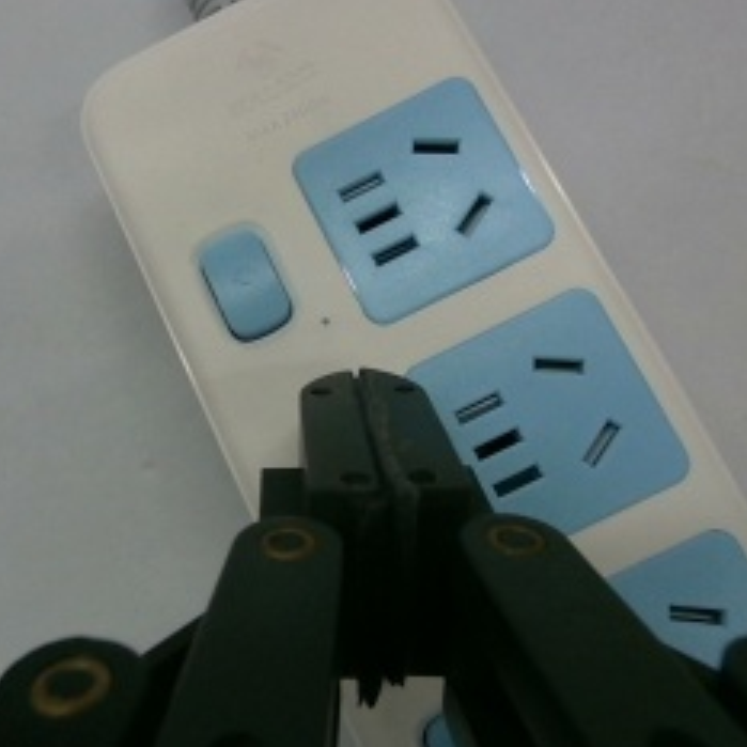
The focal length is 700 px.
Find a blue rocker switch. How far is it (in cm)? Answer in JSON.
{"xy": [245, 286], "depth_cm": 11.7}
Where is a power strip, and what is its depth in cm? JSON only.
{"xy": [158, 142], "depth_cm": 12.4}
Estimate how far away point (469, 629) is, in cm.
7.0
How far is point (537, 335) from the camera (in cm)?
11.2
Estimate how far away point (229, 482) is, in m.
0.144
